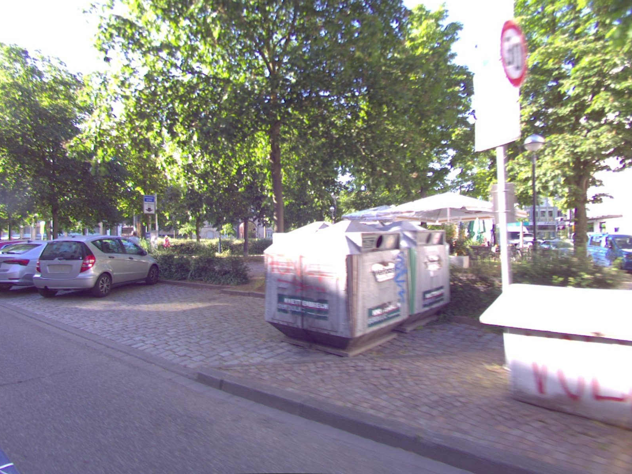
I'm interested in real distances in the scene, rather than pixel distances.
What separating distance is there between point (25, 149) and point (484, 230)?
85.0ft

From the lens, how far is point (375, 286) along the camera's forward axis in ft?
16.2

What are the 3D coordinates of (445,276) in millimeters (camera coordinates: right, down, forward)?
(2090, 629, 6594)

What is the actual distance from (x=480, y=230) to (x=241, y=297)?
21.1 m

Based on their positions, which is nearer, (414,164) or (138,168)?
(414,164)

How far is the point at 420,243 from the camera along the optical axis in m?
5.98

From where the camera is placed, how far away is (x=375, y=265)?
494cm

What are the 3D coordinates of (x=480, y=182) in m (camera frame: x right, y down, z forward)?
(12.11, -3.92, 30.15)

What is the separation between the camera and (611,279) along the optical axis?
520cm

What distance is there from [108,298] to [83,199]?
14.3 metres

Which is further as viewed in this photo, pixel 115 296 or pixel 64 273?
pixel 115 296

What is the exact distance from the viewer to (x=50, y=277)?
9.30m

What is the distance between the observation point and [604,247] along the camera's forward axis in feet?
18.0

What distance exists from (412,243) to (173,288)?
8.70 m

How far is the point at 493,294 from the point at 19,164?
64.9ft

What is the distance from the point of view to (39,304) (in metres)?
9.15

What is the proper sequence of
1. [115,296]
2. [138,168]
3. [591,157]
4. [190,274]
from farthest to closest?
[138,168] > [591,157] > [190,274] > [115,296]

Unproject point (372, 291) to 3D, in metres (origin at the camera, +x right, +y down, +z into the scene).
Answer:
(0.68, 0.65, 4.89)

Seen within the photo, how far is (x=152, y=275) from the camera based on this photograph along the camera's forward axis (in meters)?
12.3

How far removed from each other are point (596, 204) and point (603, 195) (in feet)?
1.61

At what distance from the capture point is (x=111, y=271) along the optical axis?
1005 cm

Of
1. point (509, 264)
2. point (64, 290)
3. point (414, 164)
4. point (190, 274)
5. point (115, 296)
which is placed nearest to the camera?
point (509, 264)

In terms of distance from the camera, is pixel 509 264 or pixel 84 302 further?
pixel 84 302
